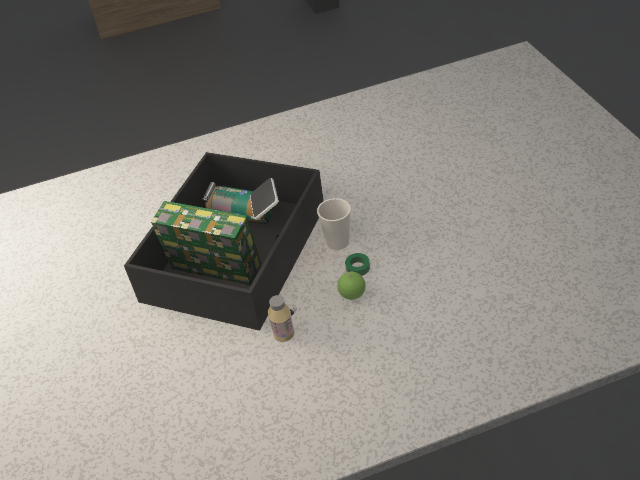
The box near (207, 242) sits 166 centimetres from the camera.
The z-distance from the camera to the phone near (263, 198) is 176 centimetres.
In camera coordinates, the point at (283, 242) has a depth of 168 centimetres.
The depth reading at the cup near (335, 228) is 173 centimetres.
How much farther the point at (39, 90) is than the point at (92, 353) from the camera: 234 centimetres.
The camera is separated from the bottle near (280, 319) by 156 centimetres.
